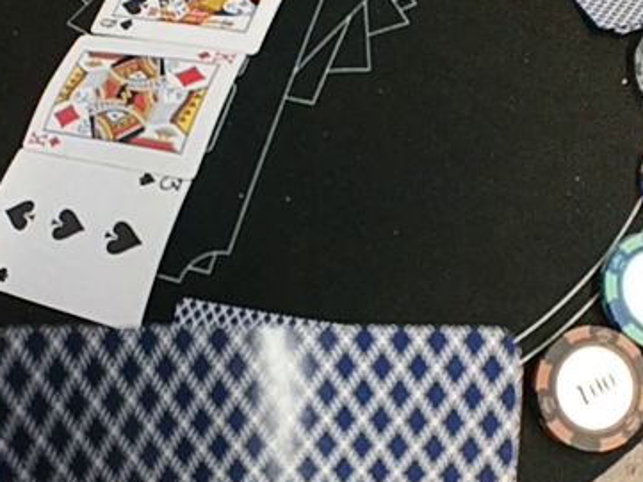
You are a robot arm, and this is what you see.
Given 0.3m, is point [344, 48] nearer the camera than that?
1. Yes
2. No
1.

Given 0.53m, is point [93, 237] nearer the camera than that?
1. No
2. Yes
2.

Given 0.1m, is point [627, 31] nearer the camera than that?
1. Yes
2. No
2.

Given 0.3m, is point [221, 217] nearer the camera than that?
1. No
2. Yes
2.

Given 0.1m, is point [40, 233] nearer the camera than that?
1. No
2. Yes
1.

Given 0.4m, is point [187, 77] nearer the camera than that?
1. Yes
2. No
1.

